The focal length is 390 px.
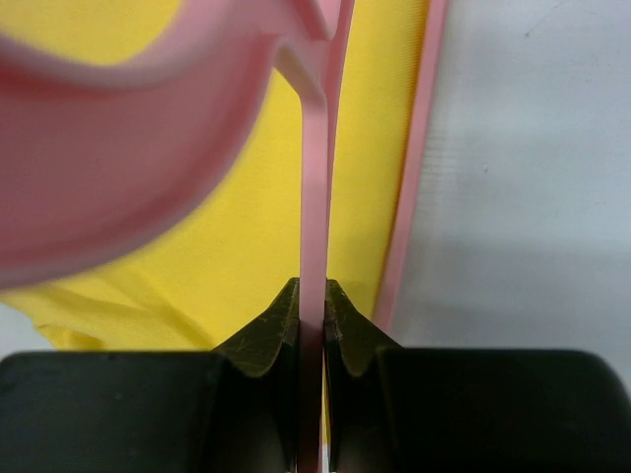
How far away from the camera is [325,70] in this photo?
0.353ft

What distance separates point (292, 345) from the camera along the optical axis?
0.304 feet

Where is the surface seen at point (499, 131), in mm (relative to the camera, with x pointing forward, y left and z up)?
(195, -95, 52)

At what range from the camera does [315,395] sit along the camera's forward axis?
0.10 metres

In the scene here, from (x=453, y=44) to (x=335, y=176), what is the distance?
9.1cm

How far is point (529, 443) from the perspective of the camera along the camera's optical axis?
1.13 inches

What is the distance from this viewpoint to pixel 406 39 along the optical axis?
197 millimetres

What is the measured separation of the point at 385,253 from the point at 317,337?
0.11 m

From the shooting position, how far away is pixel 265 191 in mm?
223

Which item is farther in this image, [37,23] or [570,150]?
[37,23]

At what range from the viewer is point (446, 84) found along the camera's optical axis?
20.0 centimetres

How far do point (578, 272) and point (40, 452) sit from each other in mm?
221

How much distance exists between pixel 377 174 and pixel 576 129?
0.10 meters

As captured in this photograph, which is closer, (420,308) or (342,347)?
(342,347)

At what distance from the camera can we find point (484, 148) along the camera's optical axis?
0.20 metres

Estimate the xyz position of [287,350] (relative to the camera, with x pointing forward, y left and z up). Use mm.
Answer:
(86, 5, -25)

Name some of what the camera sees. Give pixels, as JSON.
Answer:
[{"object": "hanger", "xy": [315, 188]}]
